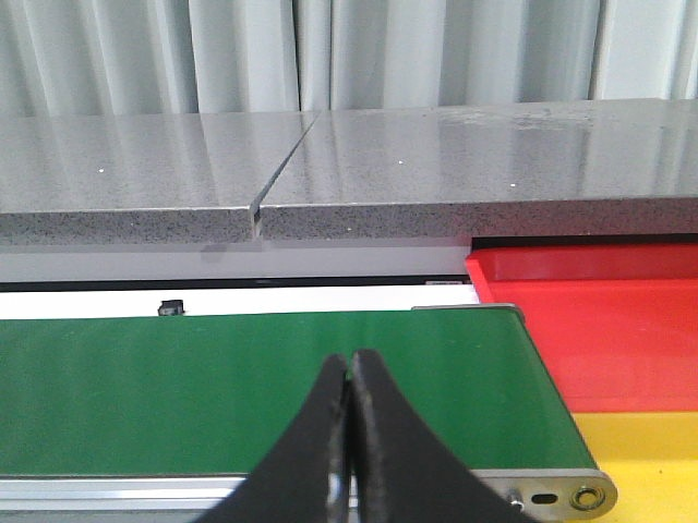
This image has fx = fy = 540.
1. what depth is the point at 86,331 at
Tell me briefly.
The point at 86,331 sits about 38.1 cm away.
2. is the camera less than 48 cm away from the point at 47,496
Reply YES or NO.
YES
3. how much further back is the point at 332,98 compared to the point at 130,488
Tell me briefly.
Just about 85.2 cm.
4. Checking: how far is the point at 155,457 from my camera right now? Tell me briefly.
It's 27.0 cm away.
